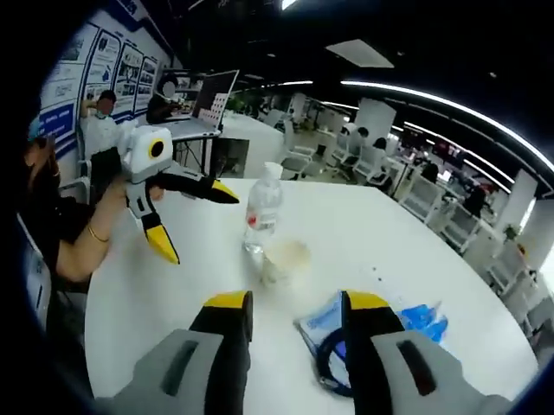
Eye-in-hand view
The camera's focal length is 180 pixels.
Prompt: What's the bottle seen at 266,194's width? [cm]
Response: 5.2 cm

Prompt: Find the depth of the bottle seen at 266,194. [cm]
Response: 29.7 cm

